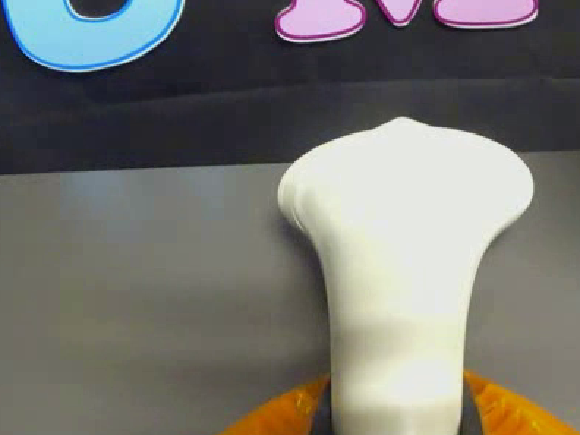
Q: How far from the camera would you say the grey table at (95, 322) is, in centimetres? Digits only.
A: 22.7
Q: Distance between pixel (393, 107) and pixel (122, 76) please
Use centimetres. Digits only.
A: 39.8
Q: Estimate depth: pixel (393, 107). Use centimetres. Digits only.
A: 66.8
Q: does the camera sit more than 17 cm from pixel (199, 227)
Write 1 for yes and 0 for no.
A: 1
